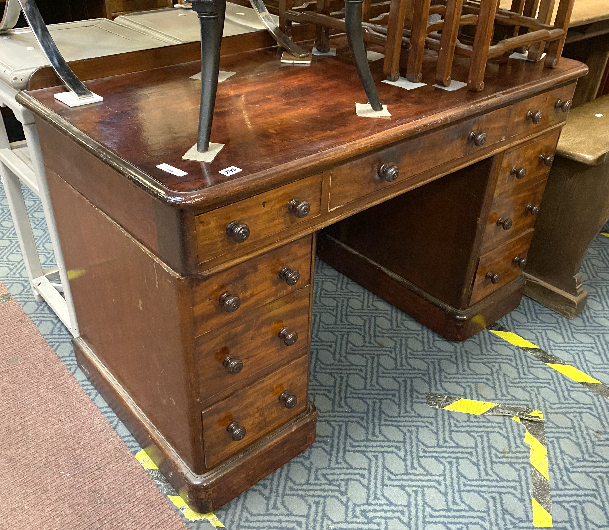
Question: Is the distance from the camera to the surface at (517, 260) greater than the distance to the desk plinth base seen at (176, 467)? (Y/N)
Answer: Y

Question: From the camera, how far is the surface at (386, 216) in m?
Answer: 2.47

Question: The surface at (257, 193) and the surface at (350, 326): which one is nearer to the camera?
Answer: surface at (257, 193)

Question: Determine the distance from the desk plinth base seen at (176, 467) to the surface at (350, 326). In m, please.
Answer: 0.78

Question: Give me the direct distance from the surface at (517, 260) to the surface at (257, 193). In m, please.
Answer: 1.10

